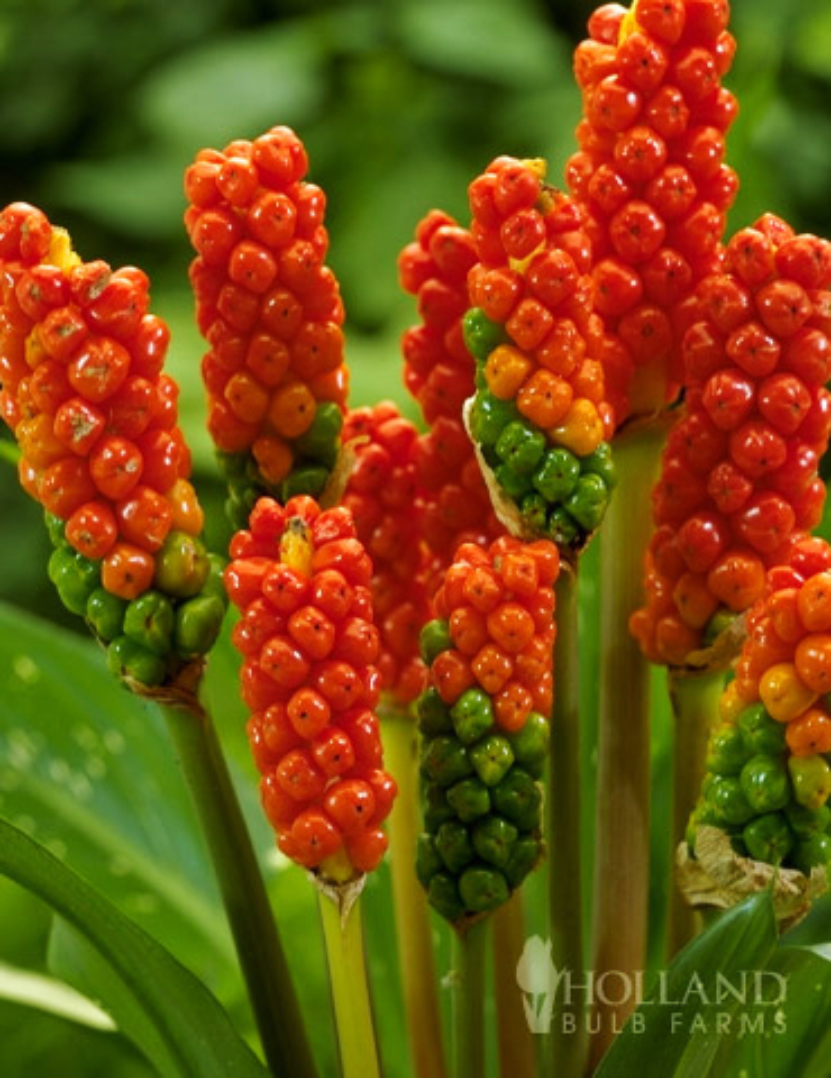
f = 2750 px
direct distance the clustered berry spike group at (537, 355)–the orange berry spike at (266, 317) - 4.1 cm.
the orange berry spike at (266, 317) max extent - 5.1 cm.
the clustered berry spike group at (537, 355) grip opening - 1.6 cm.
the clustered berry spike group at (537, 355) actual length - 5.4 cm.
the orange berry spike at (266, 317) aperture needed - 2.0 cm.
